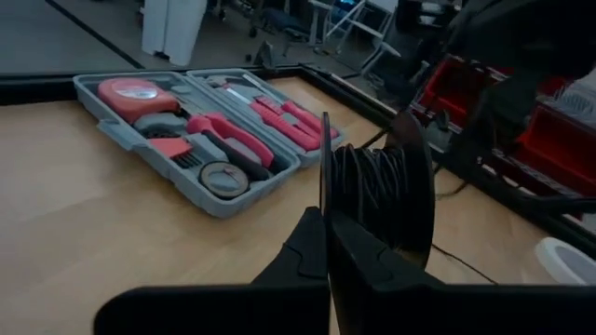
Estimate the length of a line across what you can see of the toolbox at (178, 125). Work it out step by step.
Physical size ≈ 21.0 cm
Edge pixels: (98, 74), (274, 188)
Size in pixels = √((274 - 98)² + (188 - 74)²) = 210 px
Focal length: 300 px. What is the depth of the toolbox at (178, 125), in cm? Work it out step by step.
Distance = focal length × physical size / size in pixels = 300 × 21.0 / 210 = 30.0 cm
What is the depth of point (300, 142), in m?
0.363
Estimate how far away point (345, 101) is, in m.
0.621
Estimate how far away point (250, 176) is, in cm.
27.9
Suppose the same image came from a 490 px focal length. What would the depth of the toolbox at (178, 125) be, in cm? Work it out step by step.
Distance = focal length × physical size / size in pixels = 490 × 21.0 / 210 = 49.0 cm
